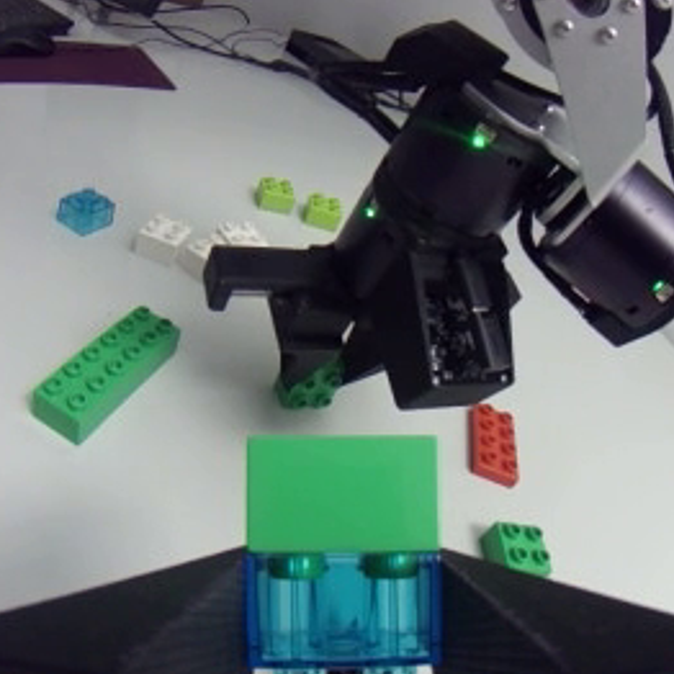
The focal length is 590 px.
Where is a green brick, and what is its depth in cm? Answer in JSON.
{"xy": [346, 495], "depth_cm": 9.6}
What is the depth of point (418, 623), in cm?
8.9
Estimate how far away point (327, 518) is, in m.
0.095
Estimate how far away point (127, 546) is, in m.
0.242
